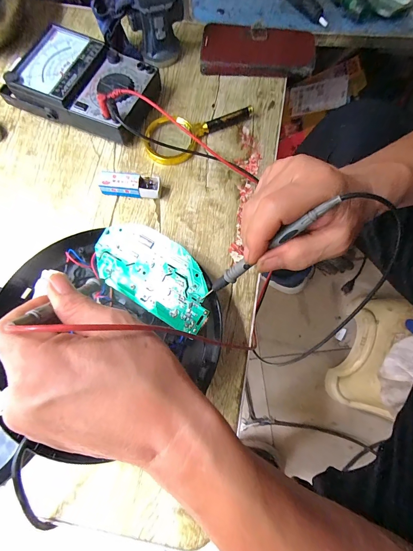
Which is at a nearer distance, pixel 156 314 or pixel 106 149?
pixel 156 314

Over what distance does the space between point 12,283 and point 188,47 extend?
0.42m

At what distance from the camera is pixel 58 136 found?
39.2cm

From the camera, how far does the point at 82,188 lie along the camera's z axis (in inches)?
14.55

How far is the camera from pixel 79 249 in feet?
1.04

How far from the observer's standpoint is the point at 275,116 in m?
0.41

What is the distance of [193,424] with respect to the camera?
151 mm

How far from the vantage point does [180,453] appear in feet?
0.48

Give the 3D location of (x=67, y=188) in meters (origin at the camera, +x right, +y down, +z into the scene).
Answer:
(-0.179, -0.112, 0.369)

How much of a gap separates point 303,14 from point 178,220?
0.43 metres

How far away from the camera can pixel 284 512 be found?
0.15 metres

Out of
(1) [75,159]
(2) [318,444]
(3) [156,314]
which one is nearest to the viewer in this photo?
(3) [156,314]

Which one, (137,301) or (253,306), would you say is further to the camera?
(253,306)

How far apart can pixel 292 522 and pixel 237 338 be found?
18.3 centimetres

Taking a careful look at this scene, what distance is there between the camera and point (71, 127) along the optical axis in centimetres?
39.2

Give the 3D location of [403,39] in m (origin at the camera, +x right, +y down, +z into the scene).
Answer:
(0.331, -0.396, 0.482)

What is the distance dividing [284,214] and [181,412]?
14.4 cm

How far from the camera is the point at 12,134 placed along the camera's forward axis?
1.286 ft

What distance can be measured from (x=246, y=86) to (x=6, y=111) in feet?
1.12

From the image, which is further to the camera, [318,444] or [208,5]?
[318,444]

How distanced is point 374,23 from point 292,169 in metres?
0.48

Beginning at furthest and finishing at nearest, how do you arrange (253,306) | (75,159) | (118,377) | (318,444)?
1. (318,444)
2. (75,159)
3. (253,306)
4. (118,377)

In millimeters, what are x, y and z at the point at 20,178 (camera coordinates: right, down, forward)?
(-242, -127, 373)
